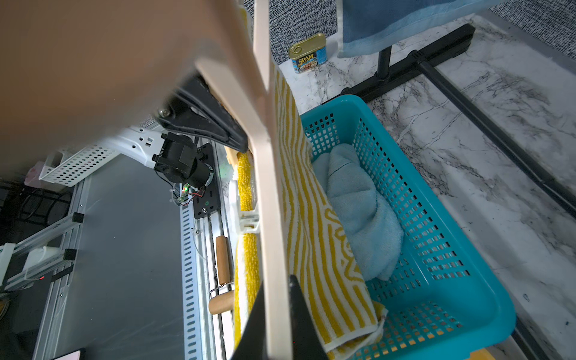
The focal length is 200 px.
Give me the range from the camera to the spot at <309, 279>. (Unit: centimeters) ~15.2 cm
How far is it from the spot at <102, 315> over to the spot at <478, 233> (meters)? ~0.791 m
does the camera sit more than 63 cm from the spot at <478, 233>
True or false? false
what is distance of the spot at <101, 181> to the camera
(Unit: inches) ~27.1 in
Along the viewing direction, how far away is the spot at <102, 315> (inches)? ~19.0 in
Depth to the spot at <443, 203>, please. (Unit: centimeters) ~34.4 cm
